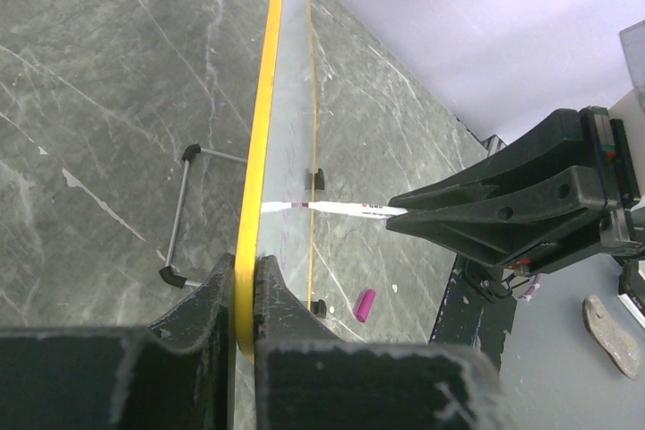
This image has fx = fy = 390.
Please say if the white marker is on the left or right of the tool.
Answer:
I'm going with right.
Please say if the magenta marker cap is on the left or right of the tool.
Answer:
I'm going with right.
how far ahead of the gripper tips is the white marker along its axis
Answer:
The white marker is 103 millimetres ahead.
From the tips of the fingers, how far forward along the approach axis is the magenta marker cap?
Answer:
Something like 134 millimetres.
